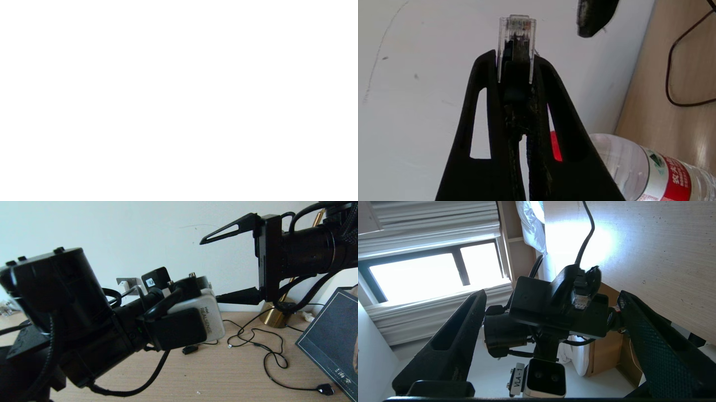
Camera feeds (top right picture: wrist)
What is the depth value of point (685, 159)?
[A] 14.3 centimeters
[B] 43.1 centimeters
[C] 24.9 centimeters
B
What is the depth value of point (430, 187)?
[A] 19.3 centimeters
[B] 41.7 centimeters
B
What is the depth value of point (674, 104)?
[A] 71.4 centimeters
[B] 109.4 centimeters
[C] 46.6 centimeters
C
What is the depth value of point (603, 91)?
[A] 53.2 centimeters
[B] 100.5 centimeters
A
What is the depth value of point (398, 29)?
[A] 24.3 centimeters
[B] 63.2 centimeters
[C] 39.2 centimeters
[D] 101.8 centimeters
C
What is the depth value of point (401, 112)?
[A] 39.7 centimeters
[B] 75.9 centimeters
A
